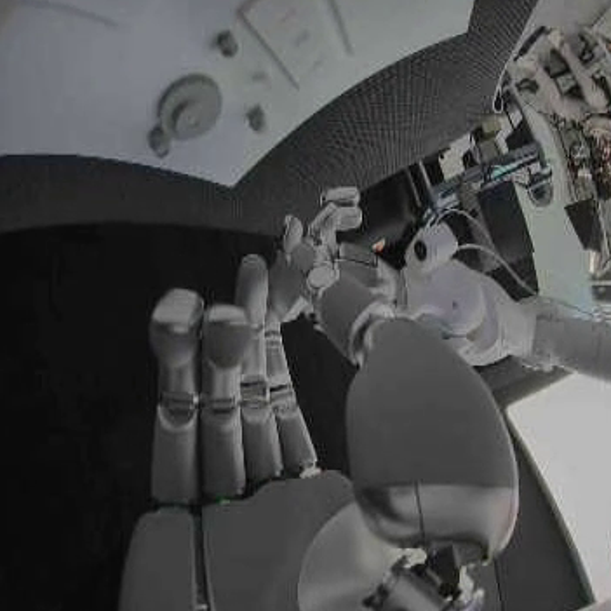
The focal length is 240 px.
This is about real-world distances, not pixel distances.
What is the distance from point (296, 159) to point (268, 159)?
58mm

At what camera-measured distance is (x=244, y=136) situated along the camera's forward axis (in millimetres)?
273

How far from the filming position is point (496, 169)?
77.1 cm

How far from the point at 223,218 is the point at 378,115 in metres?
0.324

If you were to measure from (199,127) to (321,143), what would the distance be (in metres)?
0.224

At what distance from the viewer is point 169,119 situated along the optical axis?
0.175m

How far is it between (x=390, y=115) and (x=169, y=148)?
34.6cm

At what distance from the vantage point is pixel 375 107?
1.038 ft

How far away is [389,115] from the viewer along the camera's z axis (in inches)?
13.69

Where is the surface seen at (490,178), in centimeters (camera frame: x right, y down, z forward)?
(83.5, -49.9, 83.7)

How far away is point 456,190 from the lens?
0.905 metres

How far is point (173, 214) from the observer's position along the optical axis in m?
0.342

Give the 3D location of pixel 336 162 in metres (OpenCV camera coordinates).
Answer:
(0.061, -0.235, 0.453)

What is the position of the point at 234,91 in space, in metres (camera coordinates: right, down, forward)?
(-0.074, -0.175, 0.201)

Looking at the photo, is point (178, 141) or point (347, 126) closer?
point (178, 141)

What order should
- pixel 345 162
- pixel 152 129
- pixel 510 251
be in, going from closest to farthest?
pixel 152 129
pixel 345 162
pixel 510 251

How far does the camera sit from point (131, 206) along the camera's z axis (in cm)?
26.2

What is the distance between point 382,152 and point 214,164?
366 millimetres

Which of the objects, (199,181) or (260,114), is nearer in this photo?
(260,114)

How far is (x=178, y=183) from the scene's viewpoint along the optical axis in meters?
0.286

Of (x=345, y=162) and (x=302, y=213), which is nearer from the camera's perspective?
(x=345, y=162)

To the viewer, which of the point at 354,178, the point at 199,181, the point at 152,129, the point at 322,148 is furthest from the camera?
the point at 354,178

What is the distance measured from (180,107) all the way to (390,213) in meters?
1.323
